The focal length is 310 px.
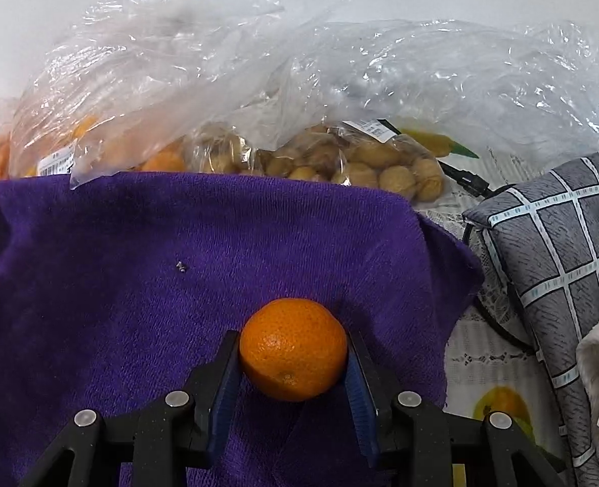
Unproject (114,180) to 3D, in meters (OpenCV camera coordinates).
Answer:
(-0.105, -0.037, 0.154)

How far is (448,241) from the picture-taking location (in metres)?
0.14

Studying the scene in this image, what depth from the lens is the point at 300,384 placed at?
9.5cm

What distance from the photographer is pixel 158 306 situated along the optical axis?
0.14 m

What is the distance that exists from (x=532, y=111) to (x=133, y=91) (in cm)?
23.5

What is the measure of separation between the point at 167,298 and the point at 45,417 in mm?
96

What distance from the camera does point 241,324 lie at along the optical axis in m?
0.14

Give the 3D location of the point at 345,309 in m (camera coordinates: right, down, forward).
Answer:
(0.020, 0.029, 0.135)

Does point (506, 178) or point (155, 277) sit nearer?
point (155, 277)

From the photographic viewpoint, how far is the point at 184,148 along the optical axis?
0.17m

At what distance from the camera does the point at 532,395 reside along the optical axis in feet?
0.37

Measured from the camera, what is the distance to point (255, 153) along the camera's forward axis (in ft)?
0.55

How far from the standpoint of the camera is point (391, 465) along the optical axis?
0.200 feet

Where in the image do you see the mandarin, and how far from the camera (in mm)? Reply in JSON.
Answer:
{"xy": [293, 357], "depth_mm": 96}

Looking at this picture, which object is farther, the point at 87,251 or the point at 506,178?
the point at 506,178

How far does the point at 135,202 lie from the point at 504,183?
0.814 ft

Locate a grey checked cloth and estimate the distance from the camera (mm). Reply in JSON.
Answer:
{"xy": [550, 245], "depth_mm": 121}

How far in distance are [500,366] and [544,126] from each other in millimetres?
133

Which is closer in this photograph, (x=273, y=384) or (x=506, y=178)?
(x=273, y=384)
